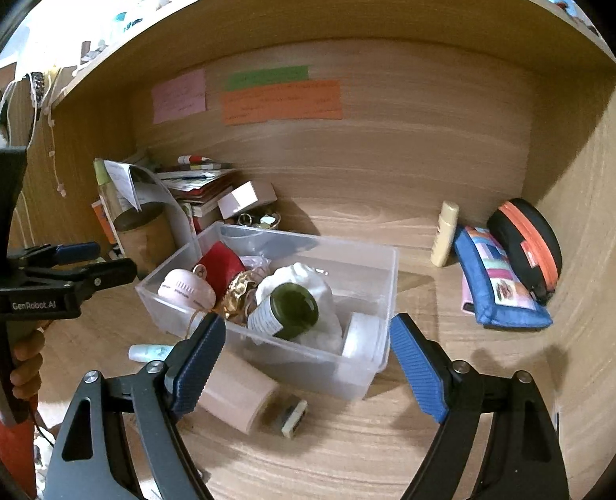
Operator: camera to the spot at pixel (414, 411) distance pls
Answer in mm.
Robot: Roughly 172 millimeters.
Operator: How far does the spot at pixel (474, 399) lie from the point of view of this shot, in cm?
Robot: About 5.1 centimeters from the camera.
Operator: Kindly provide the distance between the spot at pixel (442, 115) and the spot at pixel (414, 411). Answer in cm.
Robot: Looks like 36.8 centimeters.
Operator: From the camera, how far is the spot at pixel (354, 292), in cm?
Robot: 31.3 centimeters, roughly.
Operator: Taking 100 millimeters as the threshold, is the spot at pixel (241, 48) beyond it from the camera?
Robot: Yep.
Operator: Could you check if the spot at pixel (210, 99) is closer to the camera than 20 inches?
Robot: Yep.
